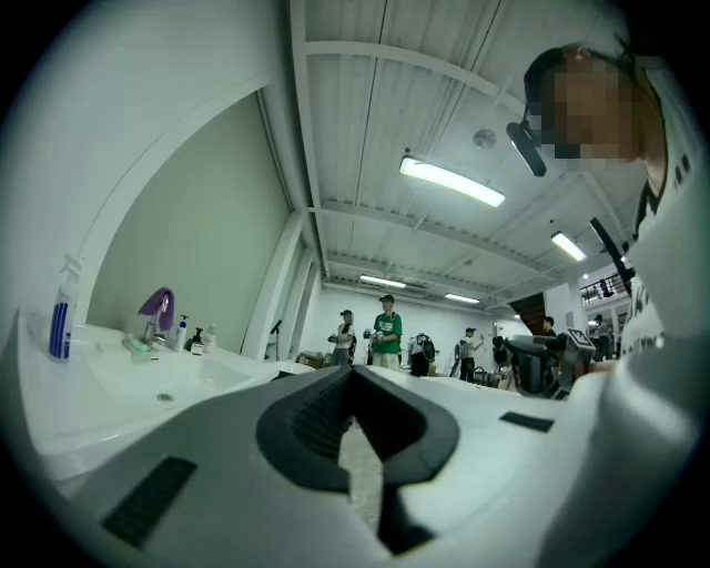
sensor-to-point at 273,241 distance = 1.90 metres
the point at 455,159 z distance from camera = 1.39 metres
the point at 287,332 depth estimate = 2.63 metres
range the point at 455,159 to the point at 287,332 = 3.30 metres
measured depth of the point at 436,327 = 4.34 metres
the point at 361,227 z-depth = 2.80 metres
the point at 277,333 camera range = 2.29 metres
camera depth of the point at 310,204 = 2.31 metres
